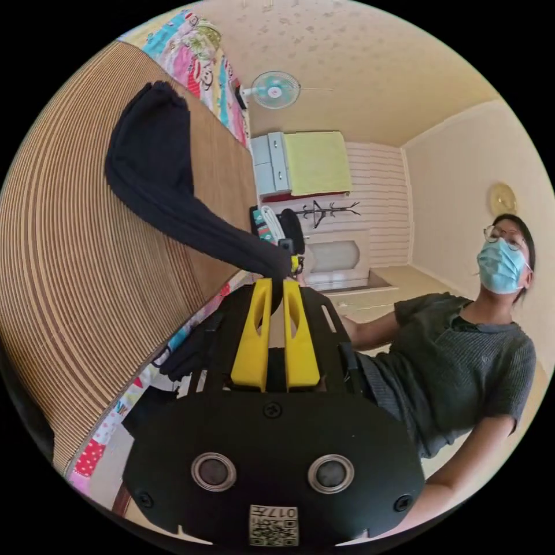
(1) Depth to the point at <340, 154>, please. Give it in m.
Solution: ~1.652 meters
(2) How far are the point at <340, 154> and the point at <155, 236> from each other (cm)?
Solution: ~235.2 centimeters
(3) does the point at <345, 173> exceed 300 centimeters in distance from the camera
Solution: No
